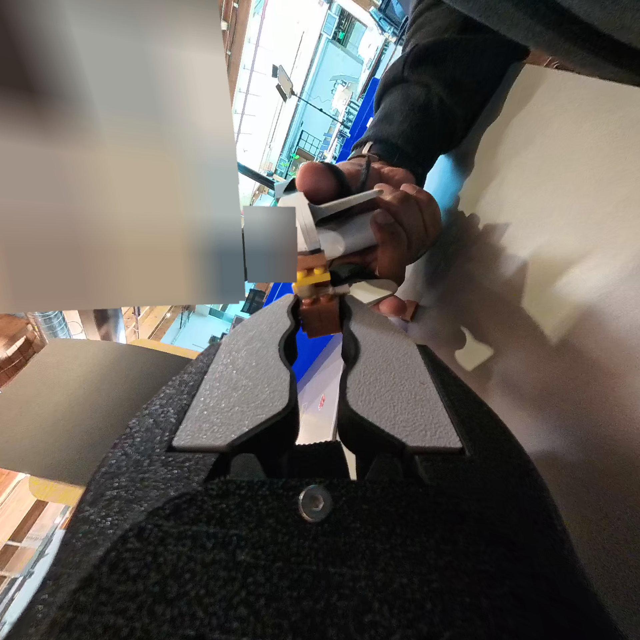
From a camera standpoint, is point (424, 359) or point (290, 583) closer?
point (290, 583)

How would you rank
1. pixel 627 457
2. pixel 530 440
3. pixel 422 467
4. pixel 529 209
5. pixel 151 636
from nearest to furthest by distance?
pixel 151 636 < pixel 422 467 < pixel 627 457 < pixel 530 440 < pixel 529 209

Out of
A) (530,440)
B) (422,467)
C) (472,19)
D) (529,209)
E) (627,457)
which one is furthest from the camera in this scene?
(472,19)

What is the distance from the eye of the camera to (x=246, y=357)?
8.7cm

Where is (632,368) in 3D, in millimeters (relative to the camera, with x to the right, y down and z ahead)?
(106, 16, 91)

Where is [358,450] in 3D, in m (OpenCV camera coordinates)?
(0.011, 0.036, 0.074)

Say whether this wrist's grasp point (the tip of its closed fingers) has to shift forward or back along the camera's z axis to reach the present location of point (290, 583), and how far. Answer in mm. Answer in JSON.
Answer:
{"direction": "back", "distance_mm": 103}

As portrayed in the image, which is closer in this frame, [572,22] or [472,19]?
[572,22]

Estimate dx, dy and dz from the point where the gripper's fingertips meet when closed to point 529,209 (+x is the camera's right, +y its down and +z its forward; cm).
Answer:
(12.3, -5.4, 1.4)

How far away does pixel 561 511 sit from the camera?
9.3cm

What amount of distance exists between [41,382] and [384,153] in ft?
2.735

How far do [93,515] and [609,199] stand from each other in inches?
8.07

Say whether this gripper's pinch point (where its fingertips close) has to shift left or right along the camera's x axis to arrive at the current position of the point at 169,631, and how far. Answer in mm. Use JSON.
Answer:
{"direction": "left", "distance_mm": 20}

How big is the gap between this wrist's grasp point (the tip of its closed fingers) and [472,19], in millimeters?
279

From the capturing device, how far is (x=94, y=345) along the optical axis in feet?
2.178

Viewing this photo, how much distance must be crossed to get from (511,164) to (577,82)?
48 mm

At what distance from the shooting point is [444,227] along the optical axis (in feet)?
0.776

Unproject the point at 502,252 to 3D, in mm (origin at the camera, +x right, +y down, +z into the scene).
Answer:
(111, -41, 164)

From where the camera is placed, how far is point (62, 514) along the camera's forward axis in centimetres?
493.4

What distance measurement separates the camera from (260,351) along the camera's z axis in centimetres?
9.0

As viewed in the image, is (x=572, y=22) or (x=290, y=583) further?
(x=572, y=22)

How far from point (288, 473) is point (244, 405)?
4.2 centimetres

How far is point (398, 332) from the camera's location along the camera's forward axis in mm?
99

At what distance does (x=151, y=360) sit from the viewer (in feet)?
2.117

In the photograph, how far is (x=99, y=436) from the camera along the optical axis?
1.775ft

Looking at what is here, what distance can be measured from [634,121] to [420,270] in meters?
0.139

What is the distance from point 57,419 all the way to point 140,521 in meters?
0.740
